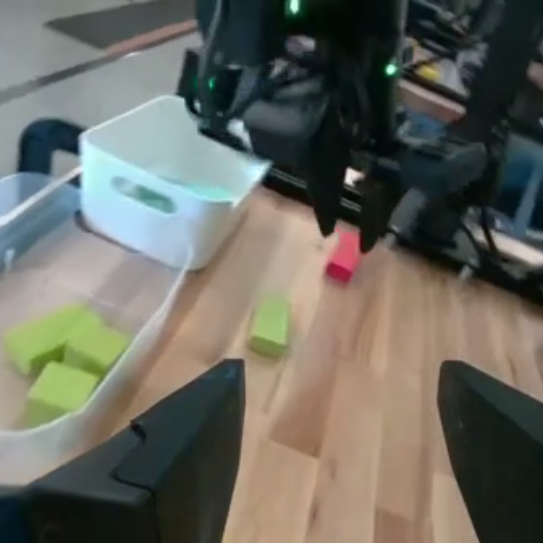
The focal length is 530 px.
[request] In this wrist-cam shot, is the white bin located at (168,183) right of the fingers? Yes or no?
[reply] no
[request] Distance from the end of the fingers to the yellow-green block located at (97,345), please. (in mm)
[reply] Distance is 261 millimetres.
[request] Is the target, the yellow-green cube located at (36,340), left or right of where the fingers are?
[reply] Left, judging by the image.
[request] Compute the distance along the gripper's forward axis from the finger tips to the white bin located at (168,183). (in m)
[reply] The white bin located at (168,183): 0.336 metres.
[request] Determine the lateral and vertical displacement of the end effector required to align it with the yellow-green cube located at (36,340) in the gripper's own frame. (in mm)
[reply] You'd move 182 millimetres to the left and 85 millimetres down.
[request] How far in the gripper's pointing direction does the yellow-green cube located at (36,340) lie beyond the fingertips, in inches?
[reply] That'd be 8.1 inches.
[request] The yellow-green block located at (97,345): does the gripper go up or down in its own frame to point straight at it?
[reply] Move down.
